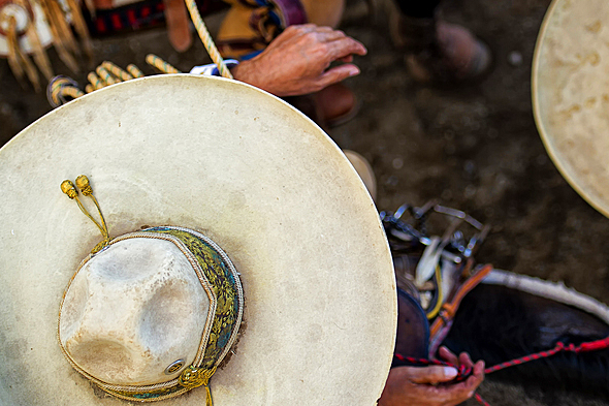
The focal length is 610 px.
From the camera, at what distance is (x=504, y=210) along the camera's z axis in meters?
2.35

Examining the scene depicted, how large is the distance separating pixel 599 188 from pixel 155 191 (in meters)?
1.20

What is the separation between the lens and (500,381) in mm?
1356

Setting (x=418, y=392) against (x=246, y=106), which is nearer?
(x=246, y=106)

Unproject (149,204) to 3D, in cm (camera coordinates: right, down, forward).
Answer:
(-24, 0, 100)

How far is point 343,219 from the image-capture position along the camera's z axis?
95cm

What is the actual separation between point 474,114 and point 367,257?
5.55ft

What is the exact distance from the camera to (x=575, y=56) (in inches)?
64.5

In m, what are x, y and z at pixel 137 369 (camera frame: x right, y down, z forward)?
(-0.22, 0.22, 0.83)

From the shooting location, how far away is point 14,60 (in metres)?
1.79

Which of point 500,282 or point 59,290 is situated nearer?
point 59,290

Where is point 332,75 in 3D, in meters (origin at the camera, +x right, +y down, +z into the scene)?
(0.06, -0.26, 1.27)

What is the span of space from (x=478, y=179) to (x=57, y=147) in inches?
68.8

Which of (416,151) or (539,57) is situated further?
(416,151)

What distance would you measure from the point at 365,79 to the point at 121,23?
105cm

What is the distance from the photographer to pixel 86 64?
2177mm

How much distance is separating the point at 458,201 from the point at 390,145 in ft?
1.20

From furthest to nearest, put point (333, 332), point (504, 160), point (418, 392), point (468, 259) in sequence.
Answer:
point (504, 160) → point (468, 259) → point (418, 392) → point (333, 332)

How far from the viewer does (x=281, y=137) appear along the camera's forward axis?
978mm

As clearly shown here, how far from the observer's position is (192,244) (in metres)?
0.93

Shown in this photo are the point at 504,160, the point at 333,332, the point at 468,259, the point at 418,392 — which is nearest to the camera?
the point at 333,332

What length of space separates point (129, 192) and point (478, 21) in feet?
6.48

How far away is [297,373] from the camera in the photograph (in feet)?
3.09
